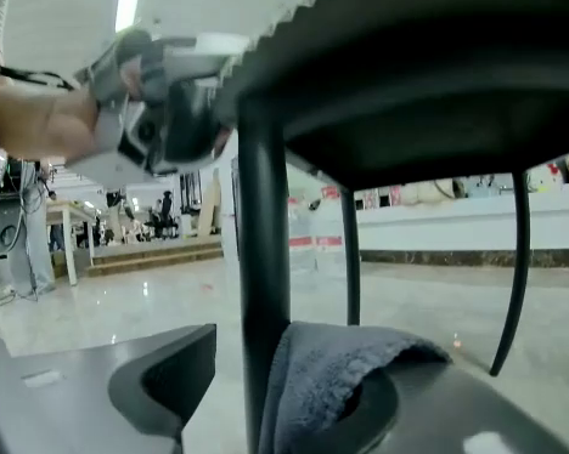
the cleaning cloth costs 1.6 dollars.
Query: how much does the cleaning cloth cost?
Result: it costs 1.6 dollars.
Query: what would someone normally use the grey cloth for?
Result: it's normally used for wiping or drying surfaces.
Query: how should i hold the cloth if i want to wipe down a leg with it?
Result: grip it firmly but leave some fabric loose so it can wrap around the leg as you slide it along.
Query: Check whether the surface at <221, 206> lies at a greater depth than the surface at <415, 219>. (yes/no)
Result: Yes
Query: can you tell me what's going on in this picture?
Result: a gripper is holding a grey cloth against the leg of a piece of black furniture in a bright room with a shiny floor, and there's a blurry hand and device at the upper left.
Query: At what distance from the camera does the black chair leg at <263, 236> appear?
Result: 0.10 meters
